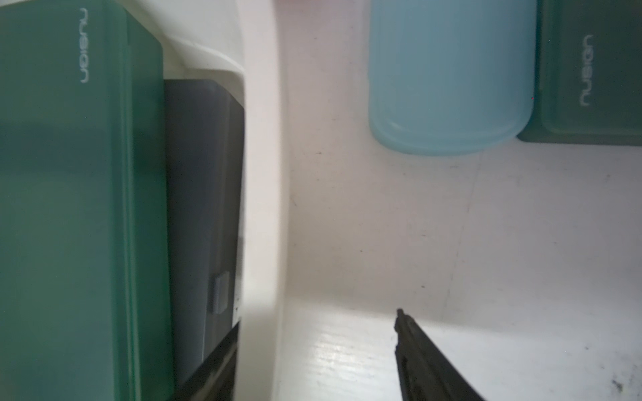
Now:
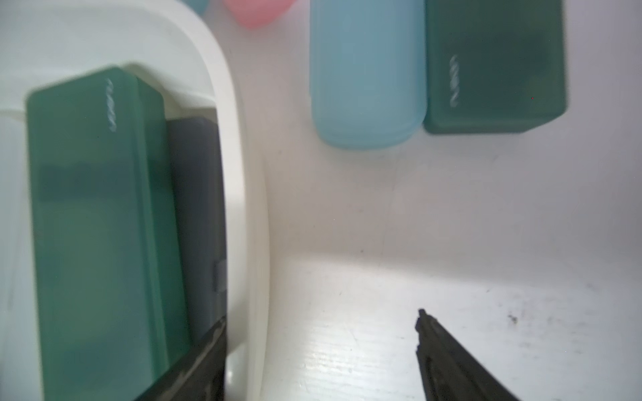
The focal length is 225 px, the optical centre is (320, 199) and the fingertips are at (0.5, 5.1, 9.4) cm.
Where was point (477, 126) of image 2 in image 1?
[610, 137]
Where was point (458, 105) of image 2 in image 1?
[590, 106]
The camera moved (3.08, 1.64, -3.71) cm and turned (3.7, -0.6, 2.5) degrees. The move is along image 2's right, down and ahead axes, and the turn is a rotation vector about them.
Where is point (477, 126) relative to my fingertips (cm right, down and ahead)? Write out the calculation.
Same point in image 1: (610, 137)
Lens distortion: small
Without the rotation = (610, 137) rotated by (-3.7, 0.6, -2.5) degrees = (609, 139)
Parallax in x = 609 - 477 = 132 px
Pixels from centre = 609 - 320 = 289 px
Depth = (focal length · move right - pixels from centre · move ahead) / parallax = (225 · 3.08 - 289 · (-3.71)) / 132 = (693 - (-1072.19)) / 132 = 1765.19 / 132 = 13.4 cm
Right of the camera ≈ 9.4 cm
Down from the camera ≈ -4.0 cm
From the fingertips = (right, down, depth) - fingertips = (9.4, -4.0, 13.4) - (0.5, 5.1, 9.4) = (8.9, -9.1, 4.0) cm
Between the fingers? no
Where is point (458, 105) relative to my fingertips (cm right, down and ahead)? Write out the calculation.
Same point in image 1: (590, 106)
Lens distortion: small
Without the rotation = (590, 106) rotated by (-3.7, 0.6, -2.5) degrees = (585, 110)
Parallax in x = 585 - 458 = 127 px
Pixels from centre = 585 - 320 = 265 px
Depth = (focal length · move right - pixels from centre · move ahead) / parallax = (225 · 3.08 - 265 · (-3.71)) / 127 = (693 - (-983.15)) / 127 = 1676.15 / 127 = 13.2 cm
Right of the camera ≈ 8.1 cm
Down from the camera ≈ -5.2 cm
From the fingertips = (right, down, depth) - fingertips = (8.1, -5.2, 13.2) - (0.5, 5.1, 9.4) = (7.6, -10.3, 3.8) cm
Between the fingers? no
